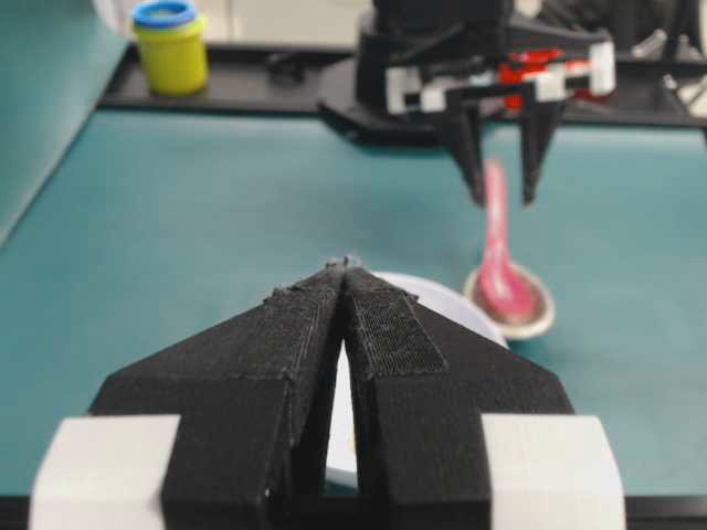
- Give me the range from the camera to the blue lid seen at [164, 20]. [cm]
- Around 66.1 centimetres.
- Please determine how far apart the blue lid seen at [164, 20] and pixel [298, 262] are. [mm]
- Roughly 308 millimetres in a straight line.
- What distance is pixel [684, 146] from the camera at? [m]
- Pixel [684, 146] sits about 0.634 metres away.
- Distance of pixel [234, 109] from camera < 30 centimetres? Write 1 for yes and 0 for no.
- 0
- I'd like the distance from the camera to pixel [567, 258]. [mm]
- Approximately 508 millimetres.
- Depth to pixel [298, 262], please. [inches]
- That's 19.9 inches.
